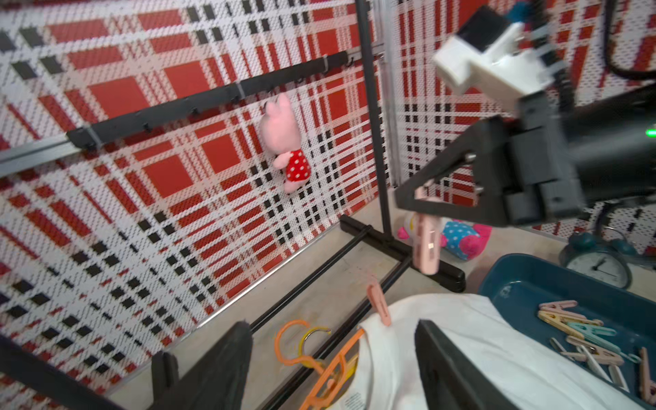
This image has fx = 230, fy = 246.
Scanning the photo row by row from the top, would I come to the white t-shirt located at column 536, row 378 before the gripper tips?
no
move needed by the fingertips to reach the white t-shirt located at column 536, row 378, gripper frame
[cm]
right by 21.3, down by 17.2, forward by 7.3
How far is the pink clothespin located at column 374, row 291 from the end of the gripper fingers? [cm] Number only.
25.5
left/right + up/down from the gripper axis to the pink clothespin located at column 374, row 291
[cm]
right by 6.2, down by 16.9
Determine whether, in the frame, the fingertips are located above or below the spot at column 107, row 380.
above
